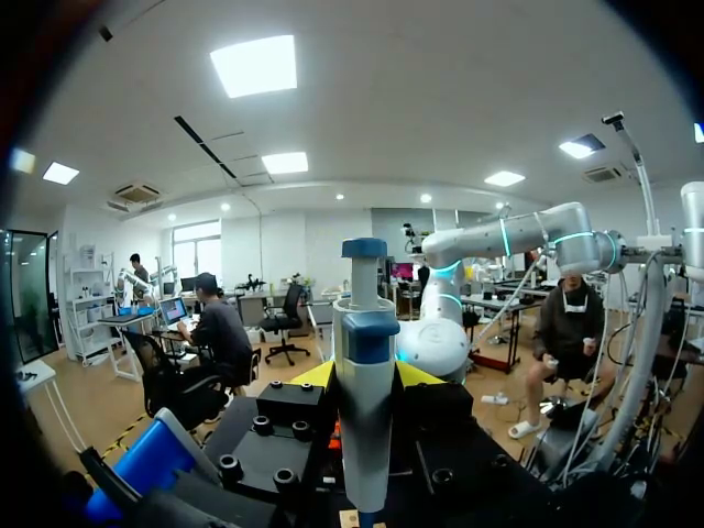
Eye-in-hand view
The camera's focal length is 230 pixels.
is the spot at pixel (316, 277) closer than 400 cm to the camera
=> no
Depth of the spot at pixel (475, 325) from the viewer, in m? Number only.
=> 3.827
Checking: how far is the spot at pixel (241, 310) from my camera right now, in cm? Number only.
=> 352.2
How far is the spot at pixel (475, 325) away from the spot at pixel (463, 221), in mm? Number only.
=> 3293
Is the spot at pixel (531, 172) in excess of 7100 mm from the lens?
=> no
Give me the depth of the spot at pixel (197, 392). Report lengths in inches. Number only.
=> 32.0
